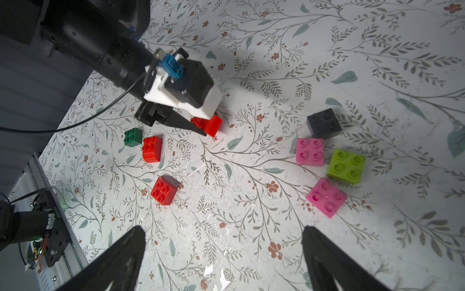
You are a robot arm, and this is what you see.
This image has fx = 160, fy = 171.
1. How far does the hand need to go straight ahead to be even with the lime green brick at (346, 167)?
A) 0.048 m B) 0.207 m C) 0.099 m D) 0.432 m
C) 0.099 m
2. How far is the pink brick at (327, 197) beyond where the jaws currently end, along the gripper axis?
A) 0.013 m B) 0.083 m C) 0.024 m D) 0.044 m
B) 0.083 m
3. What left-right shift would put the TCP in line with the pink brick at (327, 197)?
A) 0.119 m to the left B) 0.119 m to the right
B) 0.119 m to the right
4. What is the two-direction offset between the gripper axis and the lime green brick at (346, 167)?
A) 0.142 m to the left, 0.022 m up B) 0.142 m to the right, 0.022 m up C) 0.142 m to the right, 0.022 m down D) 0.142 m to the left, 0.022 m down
C) 0.142 m to the right, 0.022 m down
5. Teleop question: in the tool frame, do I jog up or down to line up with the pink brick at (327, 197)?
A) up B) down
B) down
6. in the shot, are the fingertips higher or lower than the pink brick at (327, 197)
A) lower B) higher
A) lower
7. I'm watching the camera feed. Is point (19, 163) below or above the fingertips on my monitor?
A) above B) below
A) above
